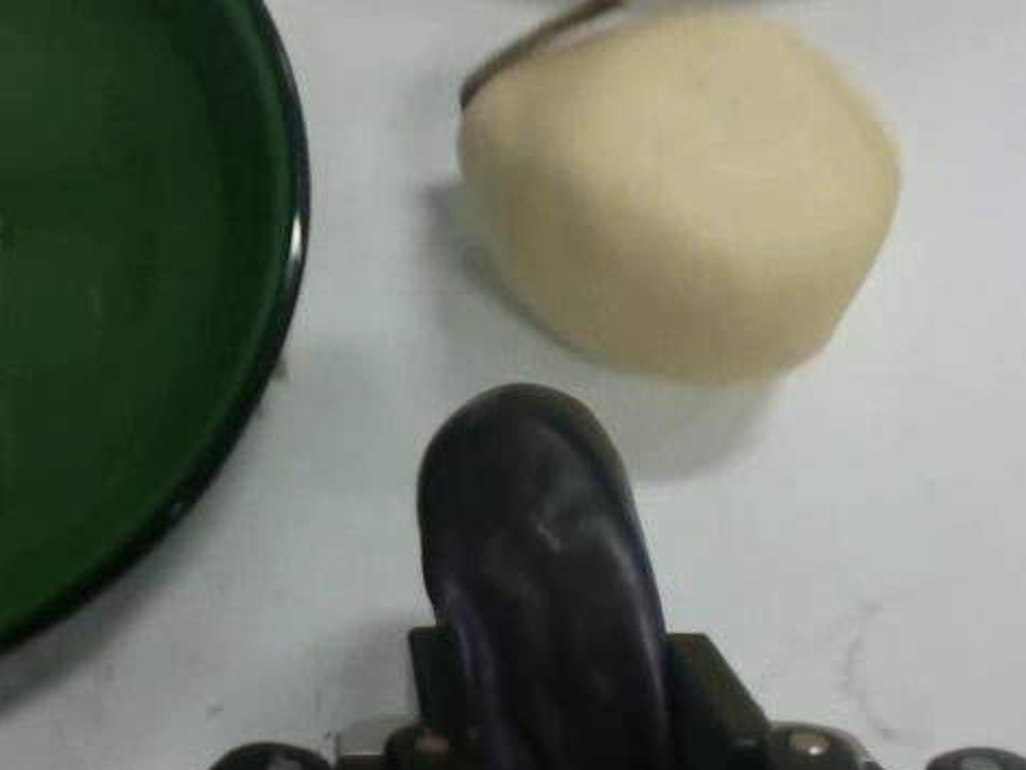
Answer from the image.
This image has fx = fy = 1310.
### To grasp the pale yellow pear-like fruit seen at (682, 189), what opening width is needed?
0.087 metres

### Quick one: depth of the pale yellow pear-like fruit seen at (682, 189)?
0.248 metres

